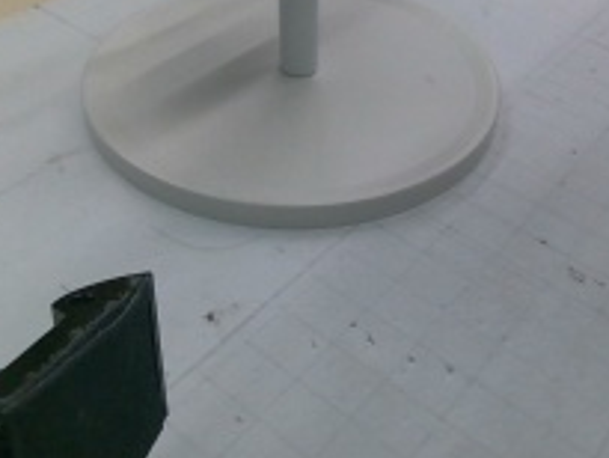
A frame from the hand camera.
### is the spot at (372, 96) nearer to camera compared to the spot at (251, 352)
Return a boolean.
false

### i need the depth for the spot at (464, 230)
I need it in cm.
27.2

### farther from camera: the spot at (292, 69) or the spot at (399, 373)?
spot at (292, 69)

### Find the real distance, not the image one, between the spot at (251, 352) and the spot at (224, 212). I need it in cm.
6.8

### How far from the camera would you say the spot at (224, 212) is (cm)?
27.3

